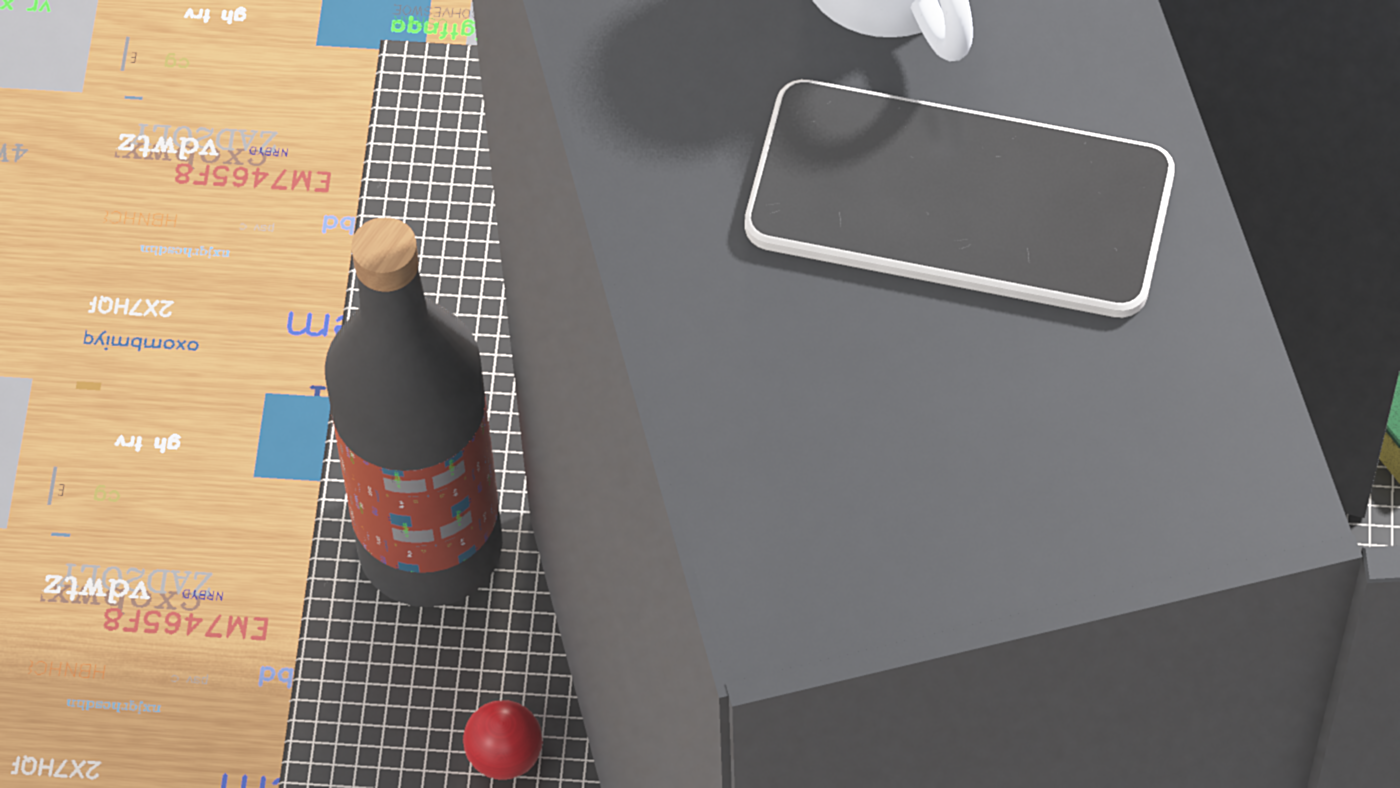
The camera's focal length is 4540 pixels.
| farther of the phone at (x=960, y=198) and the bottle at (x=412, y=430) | the bottle |
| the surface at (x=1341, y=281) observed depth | 2.16 m |
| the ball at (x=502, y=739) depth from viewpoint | 2.26 m |
